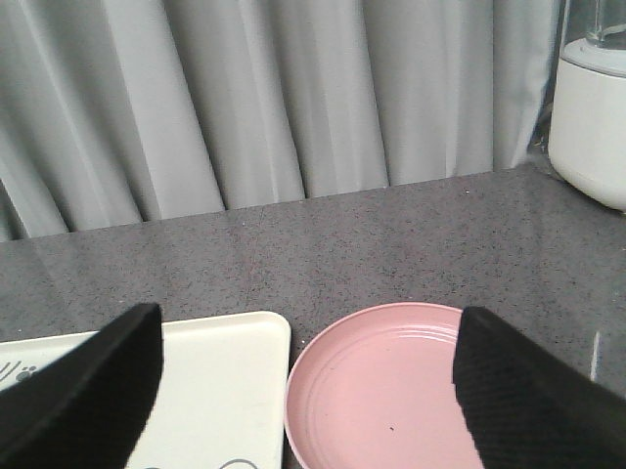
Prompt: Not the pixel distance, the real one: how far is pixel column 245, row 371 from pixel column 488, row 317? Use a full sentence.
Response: Going straight from pixel column 245, row 371 to pixel column 488, row 317 covers 367 millimetres.

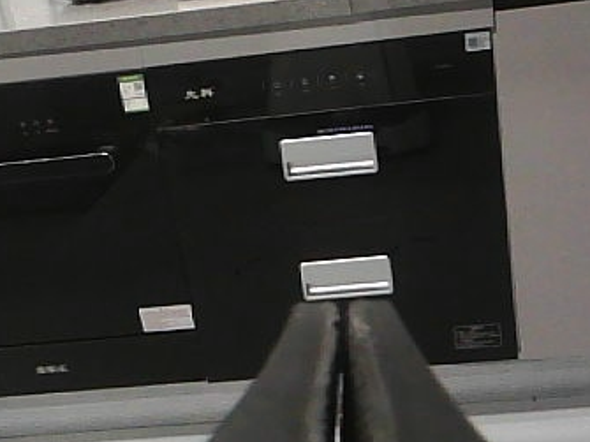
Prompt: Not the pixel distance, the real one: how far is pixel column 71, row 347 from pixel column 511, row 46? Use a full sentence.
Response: Going straight from pixel column 71, row 347 to pixel column 511, row 46 covers 999 millimetres.

